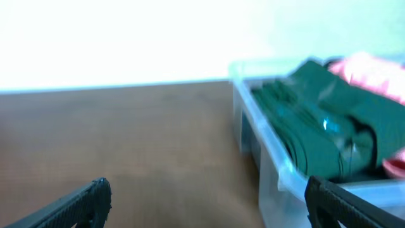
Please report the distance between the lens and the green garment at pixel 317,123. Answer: It's about 206 millimeters away.
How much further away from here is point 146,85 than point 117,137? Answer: Point 146,85 is farther by 196 millimeters.
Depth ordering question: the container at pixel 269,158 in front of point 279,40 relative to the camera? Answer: Yes.
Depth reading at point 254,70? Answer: About 367 millimeters.
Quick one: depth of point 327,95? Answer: Looks like 231 millimeters.
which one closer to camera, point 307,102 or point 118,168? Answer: Point 307,102 sits closer.
